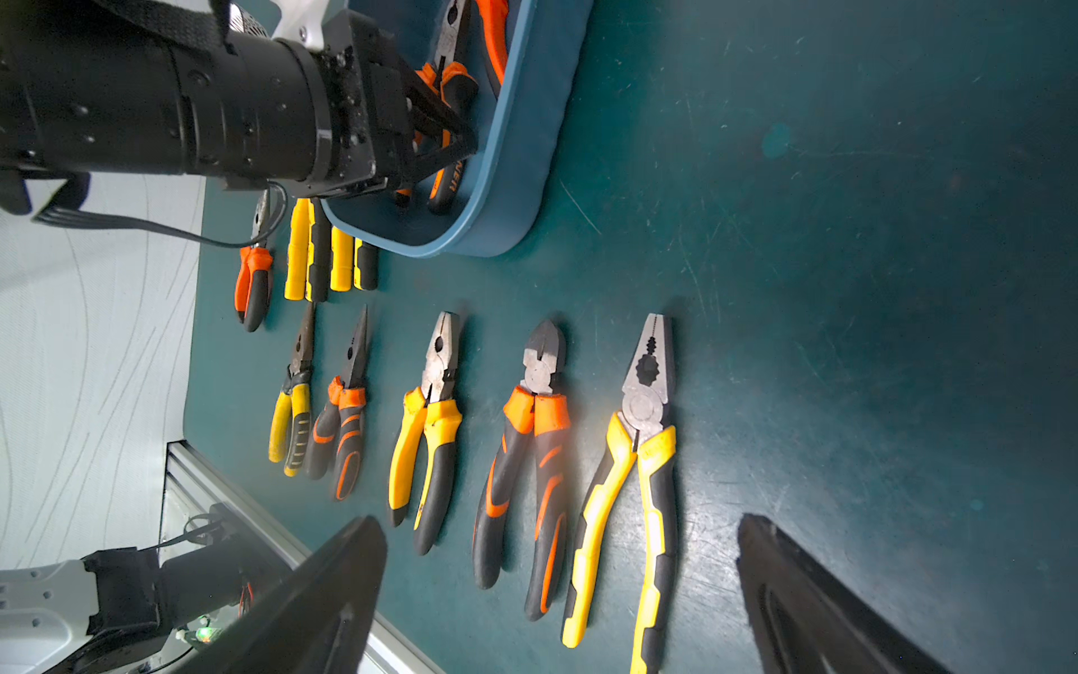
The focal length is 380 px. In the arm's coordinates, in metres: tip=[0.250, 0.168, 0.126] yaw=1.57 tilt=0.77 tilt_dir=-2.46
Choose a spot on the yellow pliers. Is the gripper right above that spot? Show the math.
Yellow pliers: pixel (432, 417)
Spot straight below the gripper: (667, 460)
Gap right in the picture ≈ -0.159 m
Gap up in the picture ≈ 0.010 m
Picture right, in the arm's axes = (cos(yaw), sin(yaw)) = (cos(1.57), sin(1.57)) = (0.001, 1.000)
Picture up, in the arm's axes = (-sin(yaw), cos(yaw)) = (-1.000, 0.001)
Move = gap right · picture right + gap up · picture up = -0.159 · (0.001, 1.000) + 0.010 · (-1.000, 0.001) = (-0.010, -0.159) m
New position = tip + move = (0.250, 0.168) + (-0.010, -0.159) = (0.240, 0.009) m
Distance to move = √((-0.010)² + (-0.159)²) = 0.159 m
Lined up (within 0.02 m)? 0.159 ≥ 0.02, so no
